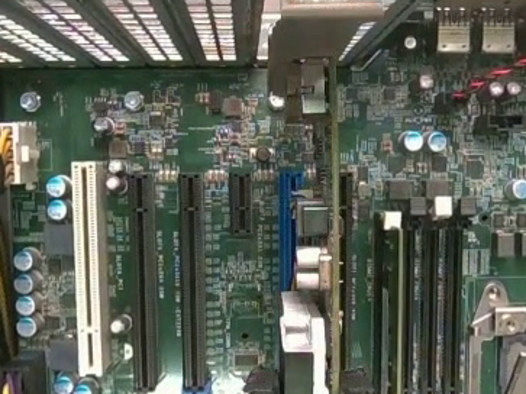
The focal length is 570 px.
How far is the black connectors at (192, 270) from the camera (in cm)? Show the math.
Real span ≈ 9.1 cm
Endpoints: (189, 172), (196, 391)
Span in the image = sqrt((196 - 189)^2 + (391 - 172)^2) = 219 px
Depth = focal length * real span / span in the image = 570 * 9.1 / 219 = 23.7 cm
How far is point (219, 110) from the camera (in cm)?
23.4
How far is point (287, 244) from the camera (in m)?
0.23
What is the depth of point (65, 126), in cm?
23.3
